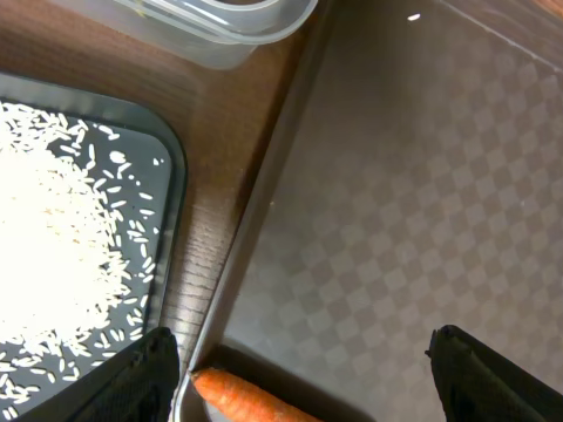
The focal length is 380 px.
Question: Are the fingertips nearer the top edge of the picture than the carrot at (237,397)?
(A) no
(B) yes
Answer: B

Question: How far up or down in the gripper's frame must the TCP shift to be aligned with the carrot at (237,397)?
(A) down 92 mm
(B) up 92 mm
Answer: A

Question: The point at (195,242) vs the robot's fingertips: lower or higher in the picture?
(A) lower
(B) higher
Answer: B

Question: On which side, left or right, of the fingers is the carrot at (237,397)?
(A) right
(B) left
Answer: B

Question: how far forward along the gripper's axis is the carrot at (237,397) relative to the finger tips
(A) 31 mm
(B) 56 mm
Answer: B

